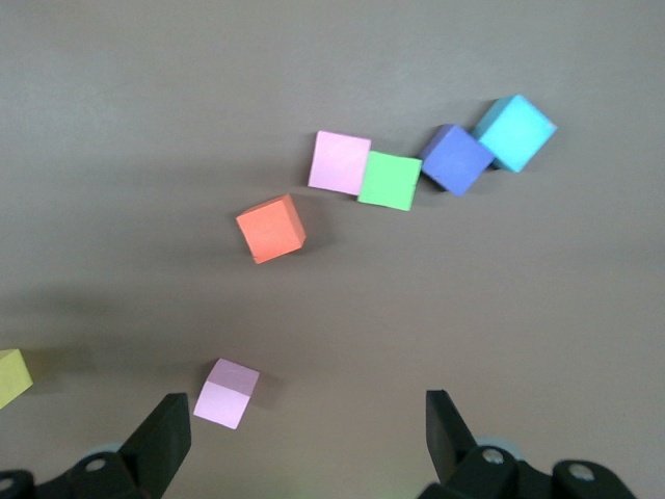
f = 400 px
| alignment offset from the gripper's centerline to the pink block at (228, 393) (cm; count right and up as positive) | -13, -17 |
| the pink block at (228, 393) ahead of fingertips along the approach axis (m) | 0.36 |
